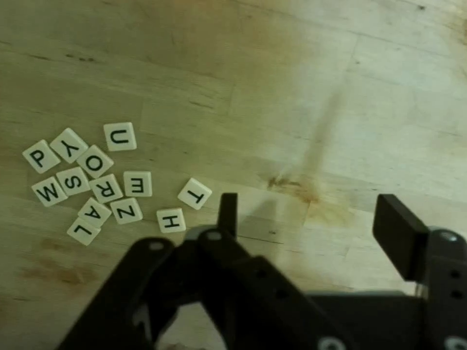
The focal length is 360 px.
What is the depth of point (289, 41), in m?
0.222
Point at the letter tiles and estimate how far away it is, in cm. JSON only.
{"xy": [106, 188], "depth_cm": 25.3}
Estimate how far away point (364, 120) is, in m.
0.242
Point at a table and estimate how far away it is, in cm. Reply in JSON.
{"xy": [364, 145], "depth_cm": 24.9}
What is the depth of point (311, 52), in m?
0.225
